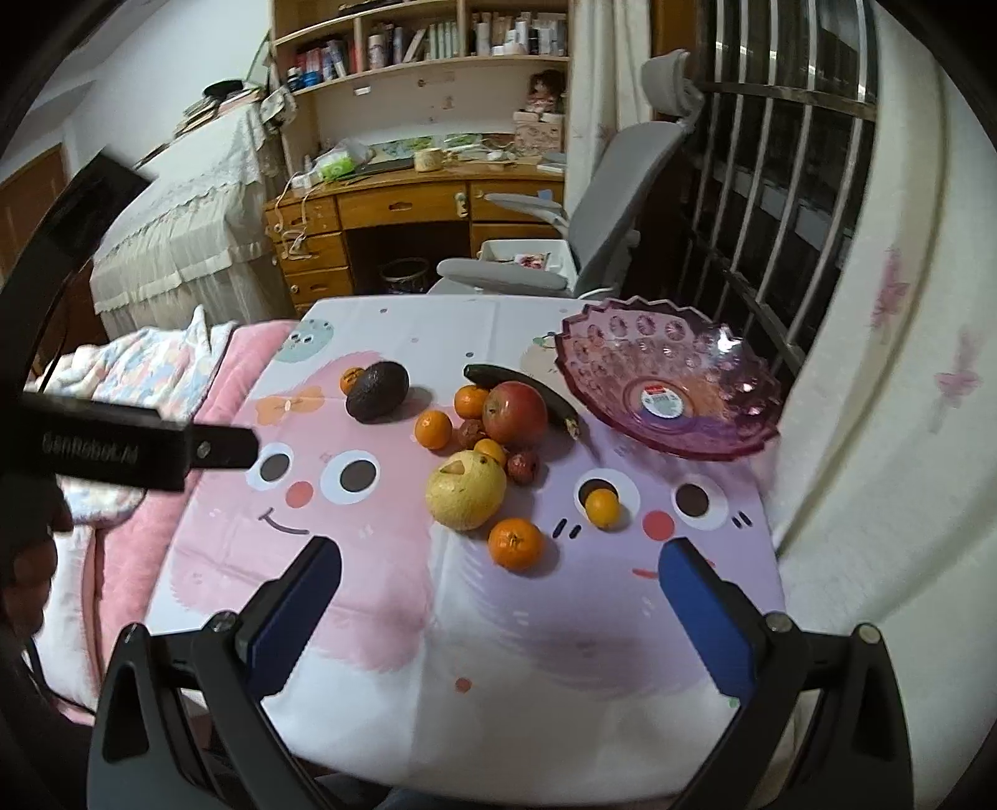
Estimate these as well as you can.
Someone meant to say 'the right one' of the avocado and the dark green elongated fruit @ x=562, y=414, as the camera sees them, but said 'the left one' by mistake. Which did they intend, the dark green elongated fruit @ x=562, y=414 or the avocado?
the dark green elongated fruit
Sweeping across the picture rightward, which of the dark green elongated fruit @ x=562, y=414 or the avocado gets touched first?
the avocado
